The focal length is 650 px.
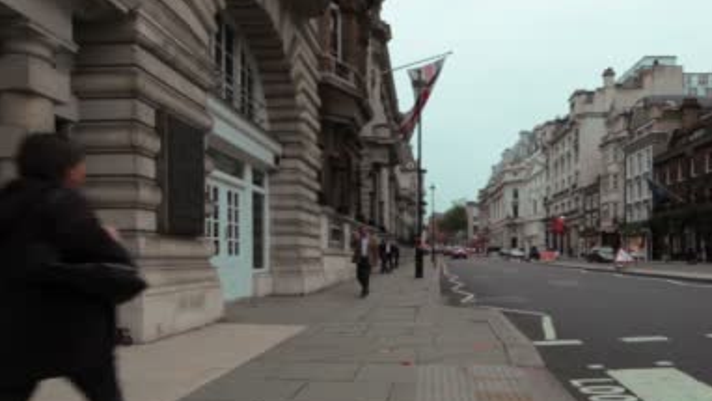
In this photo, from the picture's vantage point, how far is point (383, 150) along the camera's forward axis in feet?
117

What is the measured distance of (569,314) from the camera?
36.8 feet

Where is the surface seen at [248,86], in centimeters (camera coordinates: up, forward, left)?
(264, 1535, 246)

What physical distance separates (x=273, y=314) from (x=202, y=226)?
2.36m

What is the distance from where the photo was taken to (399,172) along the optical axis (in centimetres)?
7883

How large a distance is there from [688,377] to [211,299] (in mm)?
6561

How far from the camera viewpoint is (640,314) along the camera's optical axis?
35.6 ft

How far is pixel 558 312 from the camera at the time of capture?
11582 mm

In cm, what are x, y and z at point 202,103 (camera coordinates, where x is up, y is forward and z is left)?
(147, 1007, 230)

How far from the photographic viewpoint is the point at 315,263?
1699 cm

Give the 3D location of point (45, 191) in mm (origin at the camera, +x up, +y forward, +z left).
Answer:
(42, 2845, 1283)

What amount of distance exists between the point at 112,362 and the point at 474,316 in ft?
26.3

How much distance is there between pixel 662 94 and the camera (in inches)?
2664

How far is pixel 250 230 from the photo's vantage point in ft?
48.0

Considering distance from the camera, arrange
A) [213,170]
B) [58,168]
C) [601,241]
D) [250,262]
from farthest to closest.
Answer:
[601,241] > [250,262] > [213,170] > [58,168]

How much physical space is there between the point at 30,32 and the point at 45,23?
30 cm

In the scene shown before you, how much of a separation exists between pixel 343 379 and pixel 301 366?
795 millimetres

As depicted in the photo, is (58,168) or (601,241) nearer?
(58,168)

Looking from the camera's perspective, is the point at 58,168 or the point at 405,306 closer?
the point at 58,168

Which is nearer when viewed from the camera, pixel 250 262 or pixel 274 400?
pixel 274 400

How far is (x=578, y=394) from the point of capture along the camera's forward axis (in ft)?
17.3

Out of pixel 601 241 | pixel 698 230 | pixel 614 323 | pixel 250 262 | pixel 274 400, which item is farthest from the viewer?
pixel 601 241

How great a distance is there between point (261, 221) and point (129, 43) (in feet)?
25.5
